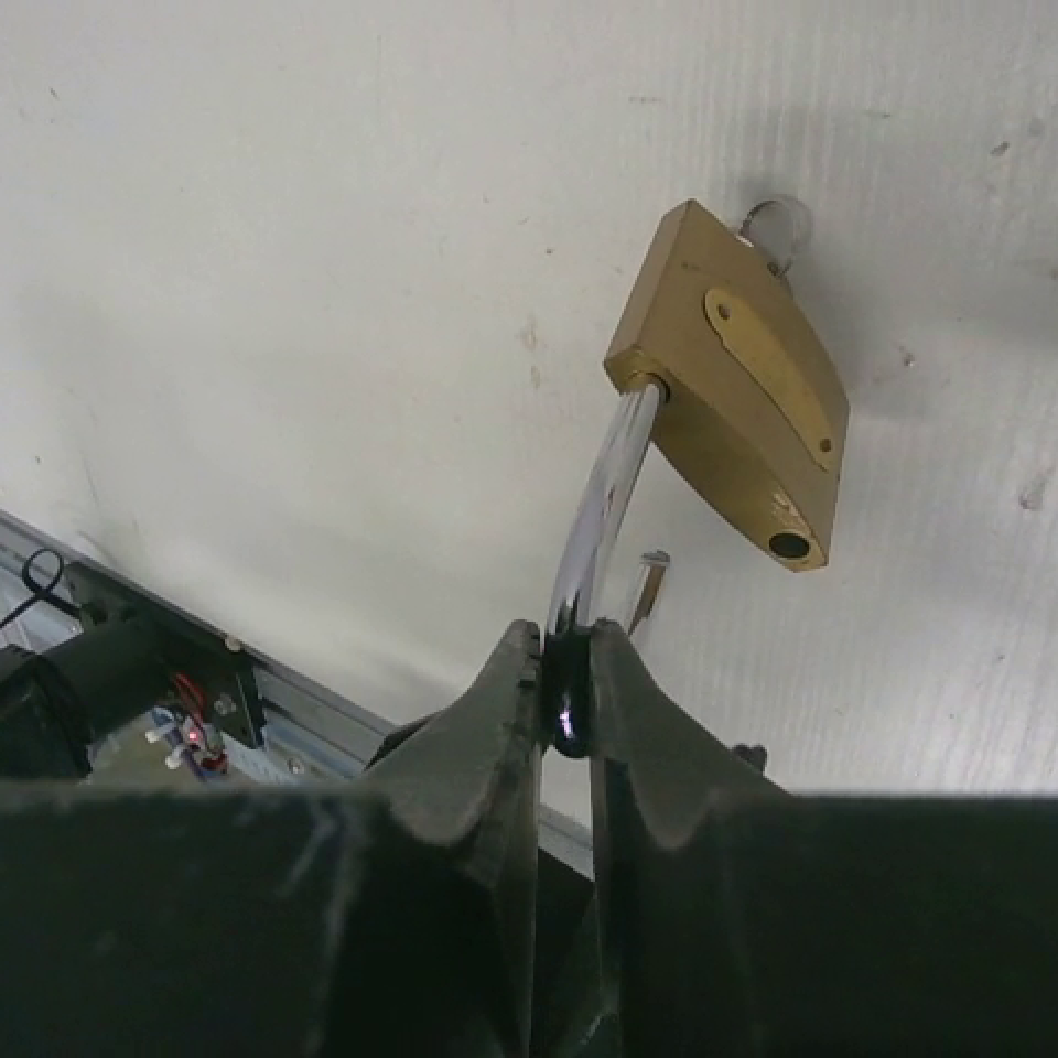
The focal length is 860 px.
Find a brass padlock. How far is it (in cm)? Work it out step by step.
Position in the image: (752, 424)
Opposite edges: (647, 256), (832, 525)
Apparent size = sqrt((832 - 647)^2 + (525 - 256)^2) = 326 px
True size ≈ 6.7 cm
Distance = focal length * true size / apparent size = 860 * 6.7 / 326 = 17.7 cm
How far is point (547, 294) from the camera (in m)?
0.255
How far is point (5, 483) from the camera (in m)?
0.600
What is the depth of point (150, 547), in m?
0.497
